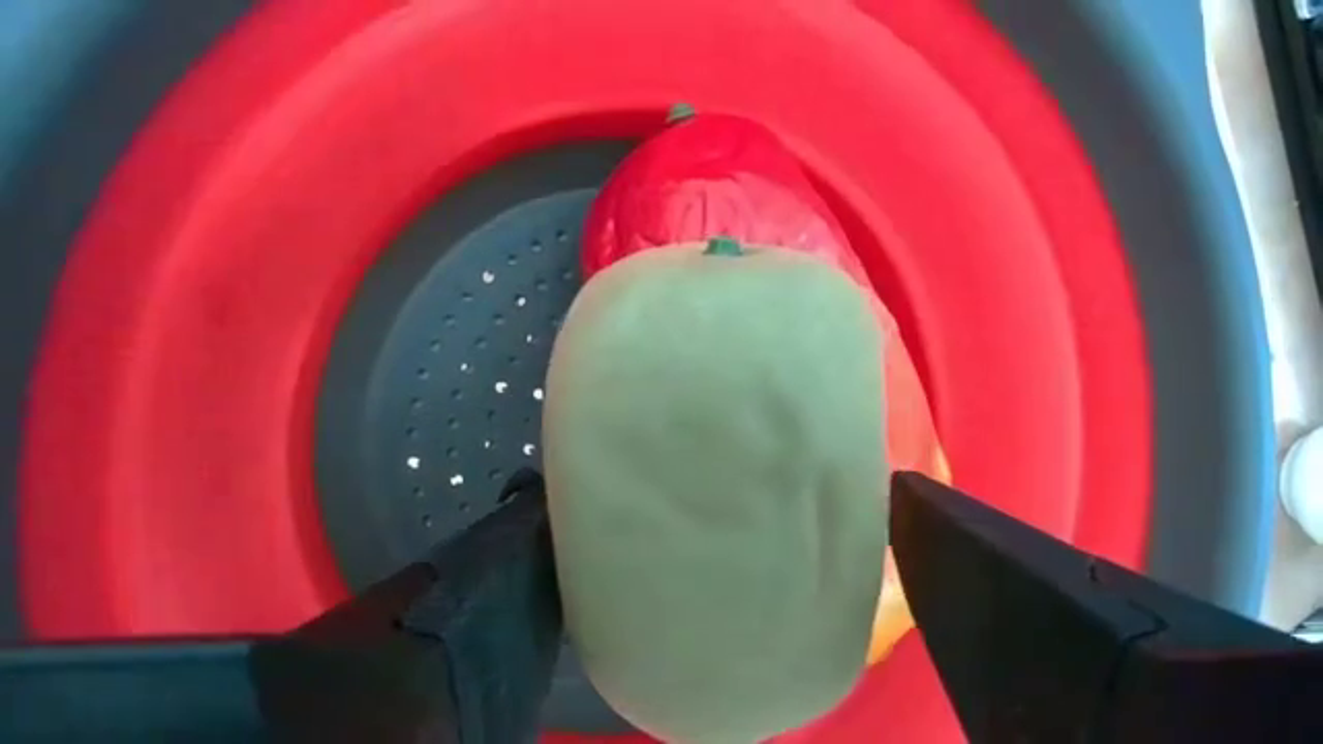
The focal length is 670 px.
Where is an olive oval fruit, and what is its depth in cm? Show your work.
Position in the image: (712, 486)
Edges: (548, 490), (883, 490)
Apparent size = 883 - 548 = 335 px
Physical size ≈ 4.5 cm
Distance = focal length · physical size / apparent size = 670 · 4.5 / 335 = 9.0 cm
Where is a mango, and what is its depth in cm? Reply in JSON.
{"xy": [712, 176], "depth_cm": 12.2}
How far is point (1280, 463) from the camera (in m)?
0.464
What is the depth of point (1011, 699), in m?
0.074
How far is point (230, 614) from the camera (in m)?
0.100
